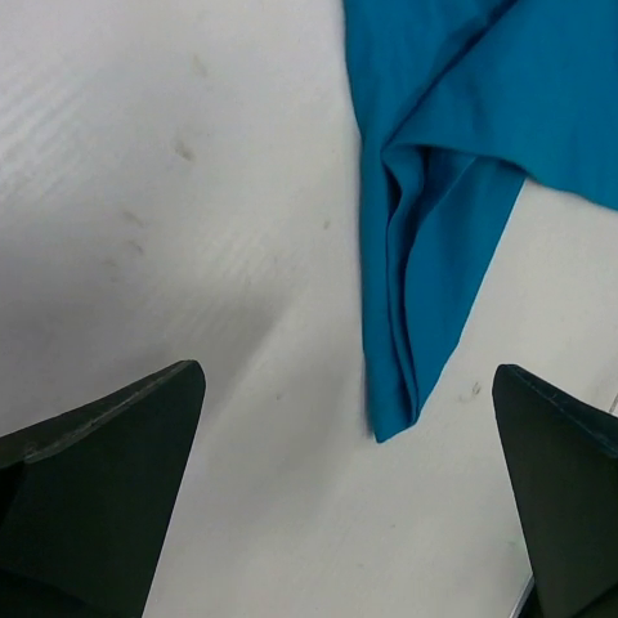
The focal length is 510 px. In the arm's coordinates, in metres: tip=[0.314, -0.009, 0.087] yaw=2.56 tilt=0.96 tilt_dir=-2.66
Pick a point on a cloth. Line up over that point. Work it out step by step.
Cloth: at (479, 95)
Going straight down, the gripper lands at: (259, 347)
Gap right in the image ≈ 0.090 m
Gap up in the image ≈ 0.108 m
Image right, in the arm's axes = (cos(yaw), sin(yaw)) = (cos(2.56), sin(2.56)) = (-0.836, 0.549)
Image up, in the arm's axes = (-sin(yaw), cos(yaw)) = (-0.549, -0.836)
Move = gap right · image right + gap up · image up = 0.090 · (-0.836, 0.549) + 0.108 · (-0.549, -0.836) = (-0.135, -0.041) m
Target = tip + move = (0.314, -0.009) + (-0.135, -0.041) = (0.179, -0.050) m
Length of the move = √((-0.135)² + (-0.041)²) = 0.141 m
Lined up to begin with (within 0.02 m)? 0.141 ≥ 0.02, so no
